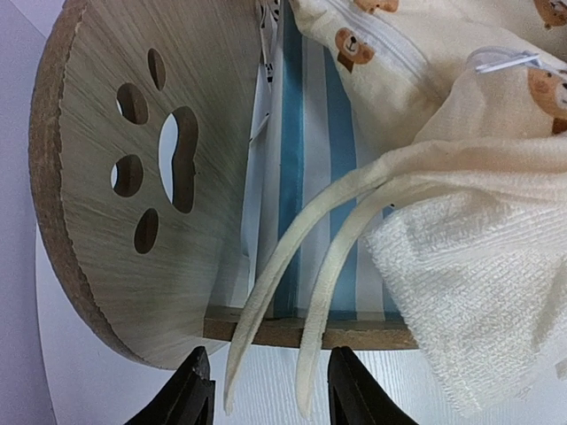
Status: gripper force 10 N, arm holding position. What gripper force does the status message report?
The status message reports a gripper force of 10 N.

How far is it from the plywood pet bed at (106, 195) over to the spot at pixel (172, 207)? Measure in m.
~0.047 m

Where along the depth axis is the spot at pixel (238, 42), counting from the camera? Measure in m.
About 0.211 m from the camera.

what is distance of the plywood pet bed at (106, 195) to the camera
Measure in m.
Approximately 0.083 m.

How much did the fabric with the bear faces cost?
Can't tell from the photo.

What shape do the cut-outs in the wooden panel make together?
A paw print.

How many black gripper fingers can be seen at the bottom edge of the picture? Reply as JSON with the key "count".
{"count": 2}

